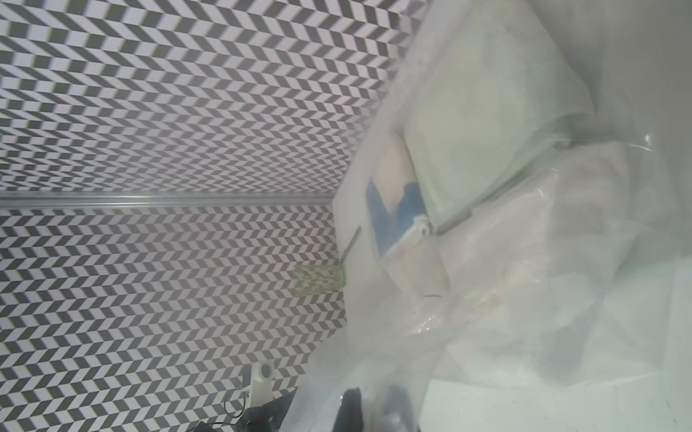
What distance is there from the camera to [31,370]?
60.5 cm

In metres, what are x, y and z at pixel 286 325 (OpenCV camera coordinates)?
(-0.158, 0.274, 0.809)

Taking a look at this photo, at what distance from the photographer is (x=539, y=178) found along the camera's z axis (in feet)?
0.81

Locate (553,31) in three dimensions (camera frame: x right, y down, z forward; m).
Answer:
(0.164, -0.136, 0.243)

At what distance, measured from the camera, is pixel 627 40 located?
0.20 metres

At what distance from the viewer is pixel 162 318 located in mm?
715

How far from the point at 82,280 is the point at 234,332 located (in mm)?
352

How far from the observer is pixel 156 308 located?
2.348ft

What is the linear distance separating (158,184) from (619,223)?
2.818 ft

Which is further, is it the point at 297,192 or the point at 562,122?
the point at 297,192

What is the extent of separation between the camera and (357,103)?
63.5 cm

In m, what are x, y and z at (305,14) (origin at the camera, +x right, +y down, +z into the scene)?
(-0.060, -0.278, 0.455)

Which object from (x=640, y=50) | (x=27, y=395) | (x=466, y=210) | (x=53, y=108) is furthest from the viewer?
(x=27, y=395)

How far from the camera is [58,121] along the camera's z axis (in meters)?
0.52

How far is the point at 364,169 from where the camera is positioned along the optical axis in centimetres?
68.9

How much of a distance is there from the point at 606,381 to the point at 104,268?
890 mm

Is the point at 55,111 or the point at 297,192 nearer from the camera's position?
the point at 55,111

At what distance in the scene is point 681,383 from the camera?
0.18 m

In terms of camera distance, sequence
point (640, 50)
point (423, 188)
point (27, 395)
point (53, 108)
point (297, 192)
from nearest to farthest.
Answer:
point (640, 50) → point (423, 188) → point (53, 108) → point (27, 395) → point (297, 192)

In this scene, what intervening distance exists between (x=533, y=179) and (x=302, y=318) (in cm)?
69.9

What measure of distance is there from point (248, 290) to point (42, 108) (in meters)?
0.52

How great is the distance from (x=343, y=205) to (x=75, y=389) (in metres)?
0.69

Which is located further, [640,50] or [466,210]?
[466,210]
